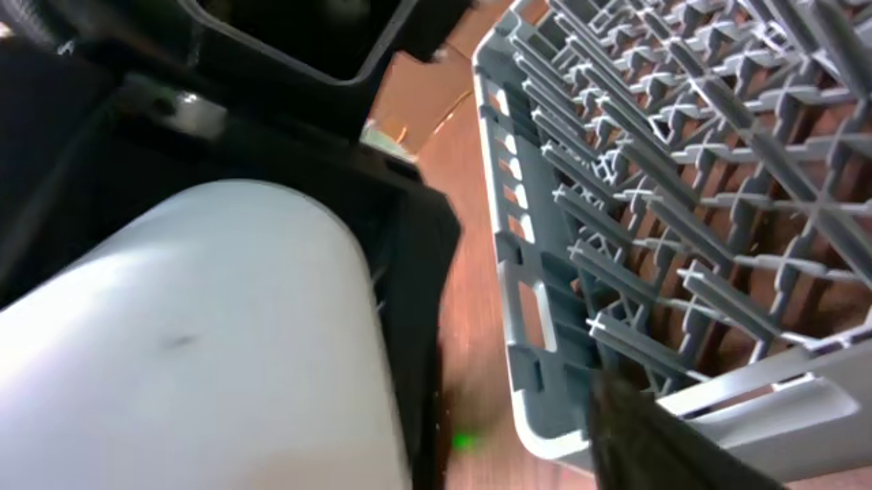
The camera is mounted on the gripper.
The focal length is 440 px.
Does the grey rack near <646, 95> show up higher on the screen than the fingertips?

Yes.

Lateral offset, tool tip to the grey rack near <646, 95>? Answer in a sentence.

To line the gripper up with the grey rack near <646, 95>, it needs to move 18.9 centimeters right.

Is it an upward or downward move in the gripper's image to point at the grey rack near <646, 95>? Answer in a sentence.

In image space, the end effector points at the grey rack near <646, 95> after moving up.

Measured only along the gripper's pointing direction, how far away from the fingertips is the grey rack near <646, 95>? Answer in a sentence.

Along the tool axis, the grey rack near <646, 95> sits beyond the tool tip by 34.1 centimeters.

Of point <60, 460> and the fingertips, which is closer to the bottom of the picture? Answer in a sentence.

Point <60, 460> is nearer the bottom of the picture than the fingertips.

